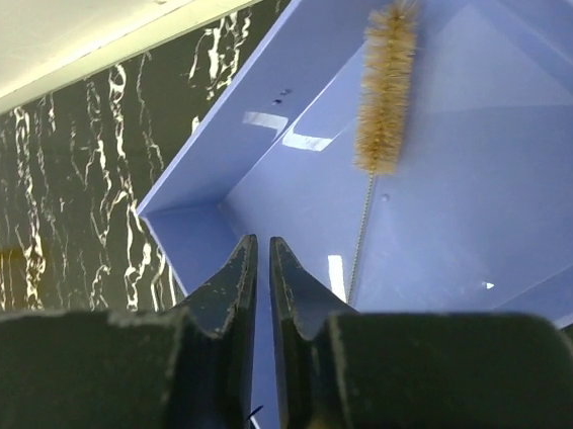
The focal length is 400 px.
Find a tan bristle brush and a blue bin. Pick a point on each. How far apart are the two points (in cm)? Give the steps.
Tan bristle brush: pixel (392, 29), depth ≈ 20.1 cm
Blue bin: pixel (478, 226), depth ≈ 20.3 cm
Offset in the image plane ≈ 11.0 cm
Depth offset = 20.3 - 20.1 = 0.2 cm
Total distance = √(offset in the image plane² + depth offset²) = √(11.0² + 0.2²) = 11.0 cm
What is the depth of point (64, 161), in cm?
45.2
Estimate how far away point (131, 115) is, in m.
0.38
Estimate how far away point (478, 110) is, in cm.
20.0
